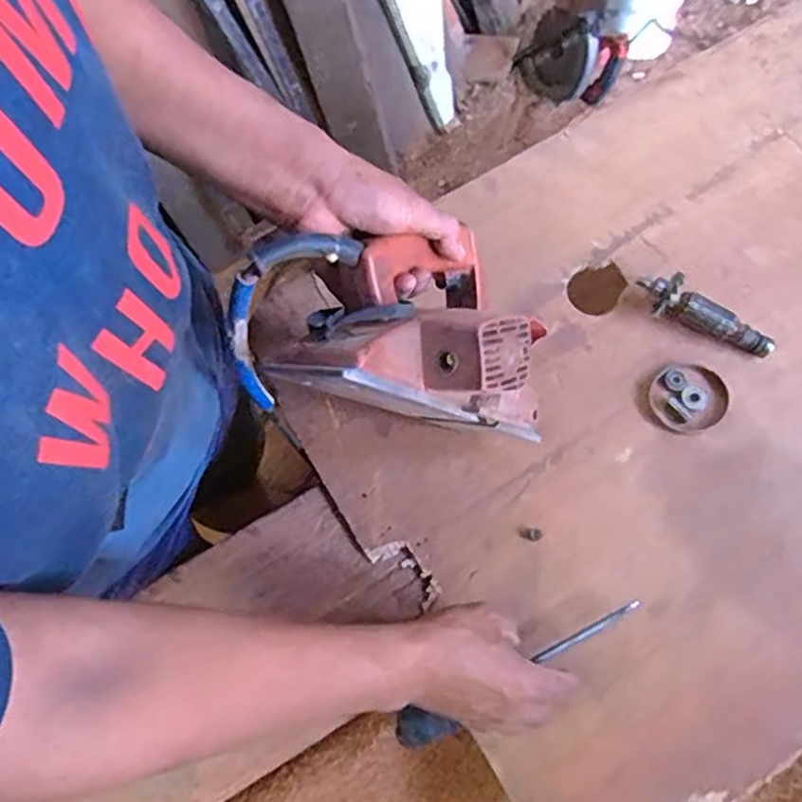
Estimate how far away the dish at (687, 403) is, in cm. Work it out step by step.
Edges: (645, 399), (730, 399)
Actual span: about 8.5 cm
Apparent span = 730 - 645 = 85 px
Focal length: about 680 px
Depth = focal length * actual span / apparent span = 680 * 8.5 / 85 = 68.0 cm
